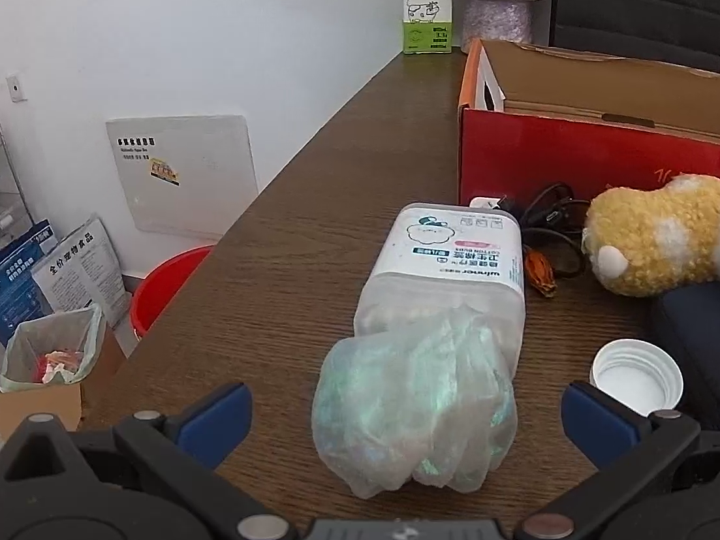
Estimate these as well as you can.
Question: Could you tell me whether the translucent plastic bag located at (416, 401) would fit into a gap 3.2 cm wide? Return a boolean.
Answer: False

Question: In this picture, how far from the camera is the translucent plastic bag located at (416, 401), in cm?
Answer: Approximately 13.4 cm

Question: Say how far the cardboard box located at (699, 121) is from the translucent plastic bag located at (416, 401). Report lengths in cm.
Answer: Approximately 47.8 cm

